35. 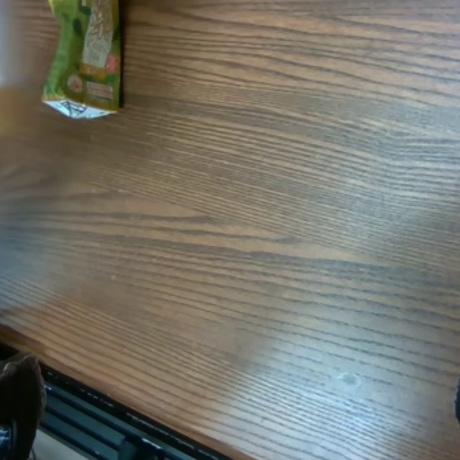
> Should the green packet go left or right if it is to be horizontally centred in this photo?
right
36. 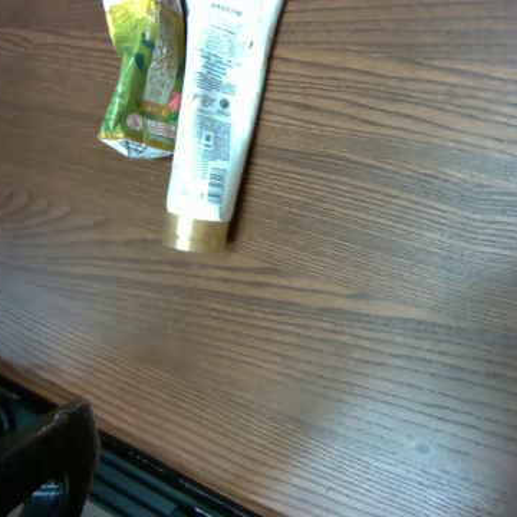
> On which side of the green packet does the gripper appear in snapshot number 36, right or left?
right
